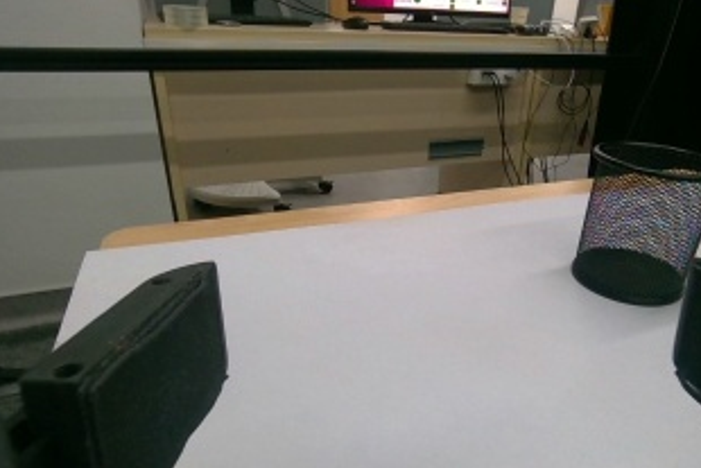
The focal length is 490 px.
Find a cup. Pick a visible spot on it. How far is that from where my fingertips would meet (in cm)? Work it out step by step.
Where the fingertips would meet: pixel (440, 283), depth ≈ 11.4 cm
Cup: pixel (652, 200), depth ≈ 32.1 cm
Ahead = object depth - fingertip depth = 32.1 - 11.4 = 20.7 cm
Right of the fingertips ≈ 15.7 cm
Down from the fingertips ≈ -4.1 cm
Distance = √(ahead² + right² + down²) = √(20.7² + 15.7² + (-4.1)²) = 26.3 cm
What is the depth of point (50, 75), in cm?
114.5
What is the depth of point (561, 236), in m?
0.458
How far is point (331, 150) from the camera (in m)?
1.522
